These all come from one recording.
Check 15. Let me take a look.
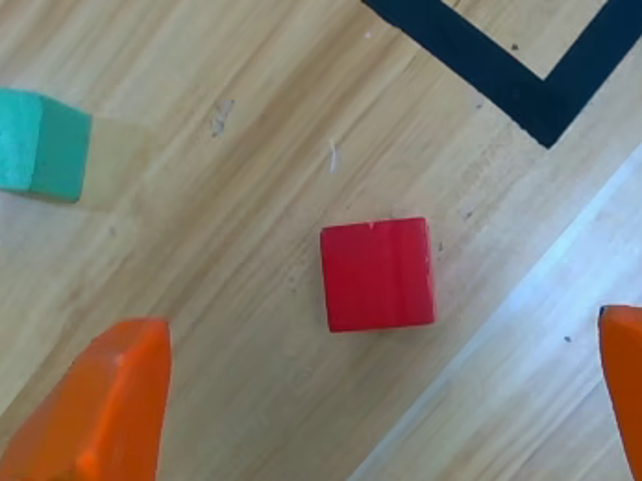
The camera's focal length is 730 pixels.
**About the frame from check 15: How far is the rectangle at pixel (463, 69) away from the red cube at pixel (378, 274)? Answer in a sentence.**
It's about 10.1 centimeters.

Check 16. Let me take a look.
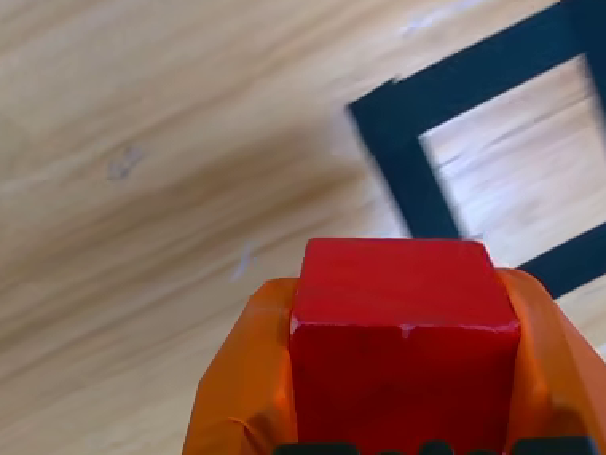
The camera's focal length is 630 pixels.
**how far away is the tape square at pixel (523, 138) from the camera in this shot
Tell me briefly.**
Around 22.5 centimeters.

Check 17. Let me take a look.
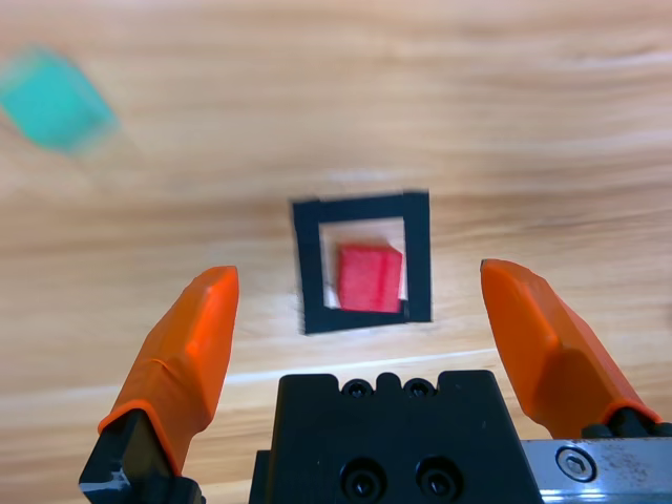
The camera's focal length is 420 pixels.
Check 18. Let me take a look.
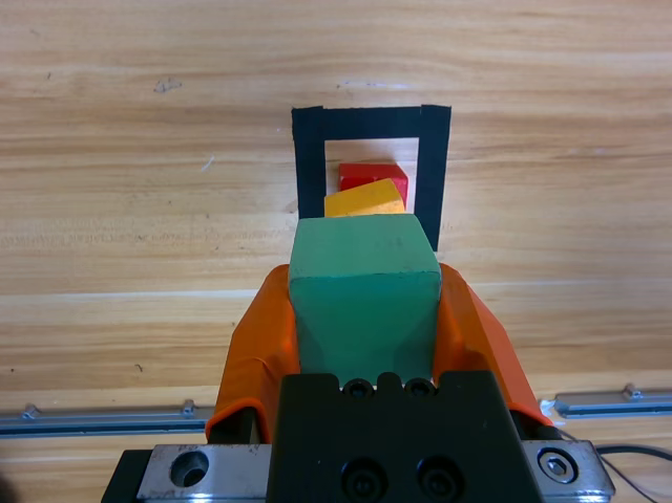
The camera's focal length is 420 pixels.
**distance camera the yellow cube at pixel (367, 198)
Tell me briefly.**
About 22.2 centimeters.

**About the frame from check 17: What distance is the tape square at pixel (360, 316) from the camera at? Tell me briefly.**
31.7 centimeters, roughly.

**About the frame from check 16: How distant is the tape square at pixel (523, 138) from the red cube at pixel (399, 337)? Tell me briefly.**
About 14.4 centimeters apart.

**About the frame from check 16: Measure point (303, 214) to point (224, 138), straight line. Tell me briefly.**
About 3.9 centimeters apart.

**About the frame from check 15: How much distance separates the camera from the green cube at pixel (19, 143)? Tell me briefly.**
29.8 centimeters.

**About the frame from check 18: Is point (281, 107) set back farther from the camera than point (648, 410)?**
Nope.

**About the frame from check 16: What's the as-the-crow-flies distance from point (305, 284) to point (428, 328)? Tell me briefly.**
Around 2.5 centimeters.

